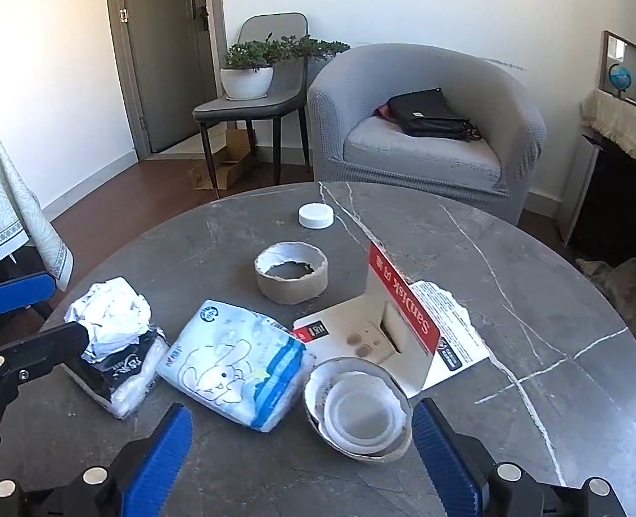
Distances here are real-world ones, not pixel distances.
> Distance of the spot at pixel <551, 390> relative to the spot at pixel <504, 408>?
About 40 millimeters, straight-line.
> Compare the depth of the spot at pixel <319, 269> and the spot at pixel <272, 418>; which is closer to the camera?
Pretty sure it's the spot at pixel <272, 418>.
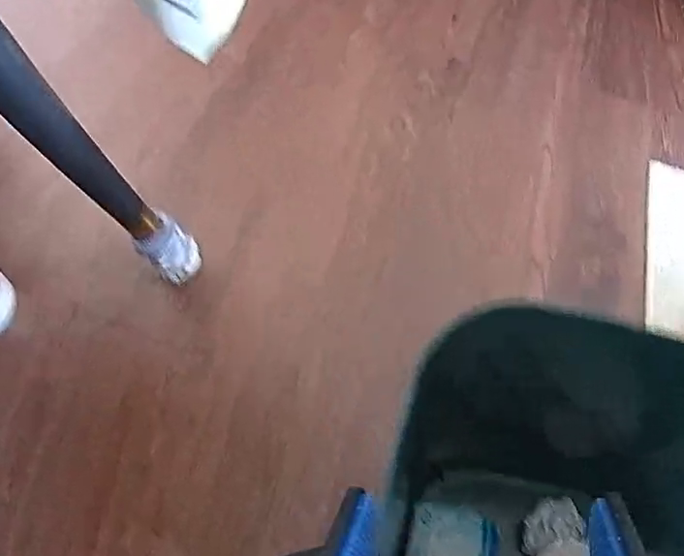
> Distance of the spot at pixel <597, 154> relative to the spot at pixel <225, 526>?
About 593 millimeters, straight-line.
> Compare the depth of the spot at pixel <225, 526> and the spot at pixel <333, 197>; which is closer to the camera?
Pretty sure it's the spot at pixel <225, 526>.
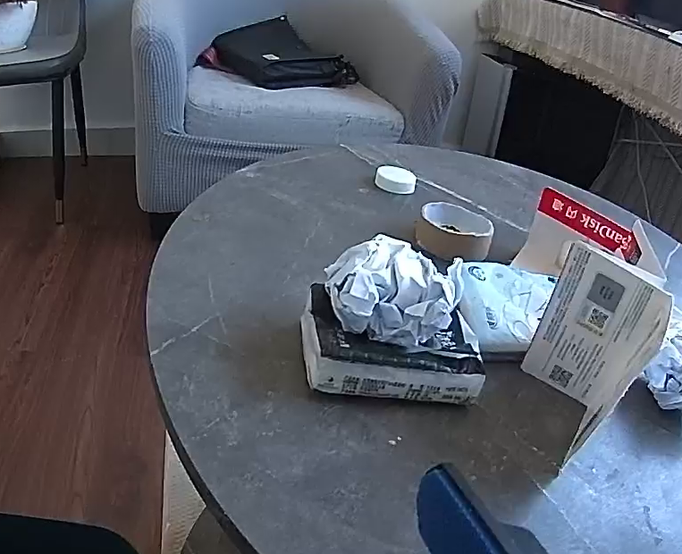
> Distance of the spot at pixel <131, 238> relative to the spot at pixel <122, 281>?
About 183 millimeters, straight-line.
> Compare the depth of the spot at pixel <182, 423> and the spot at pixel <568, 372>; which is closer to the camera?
Pretty sure it's the spot at pixel <182, 423>.
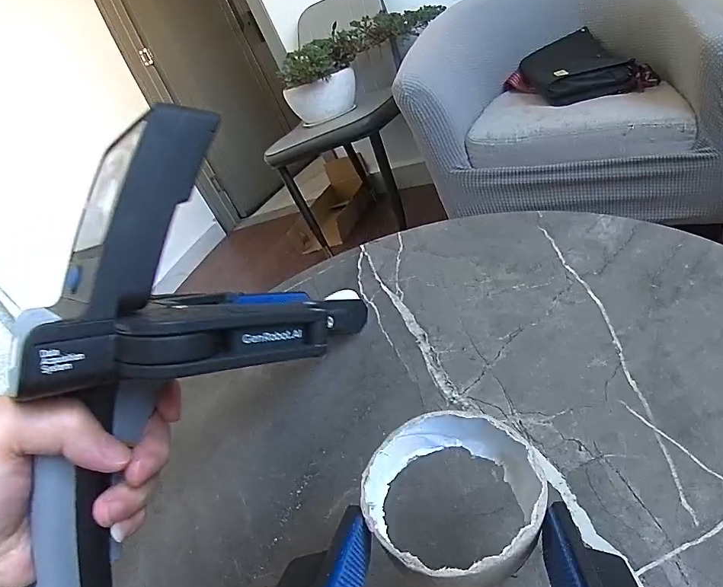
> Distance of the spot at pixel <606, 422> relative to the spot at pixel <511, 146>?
About 837 millimeters, straight-line.
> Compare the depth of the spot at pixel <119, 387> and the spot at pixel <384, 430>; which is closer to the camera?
Pretty sure it's the spot at pixel <119, 387>.
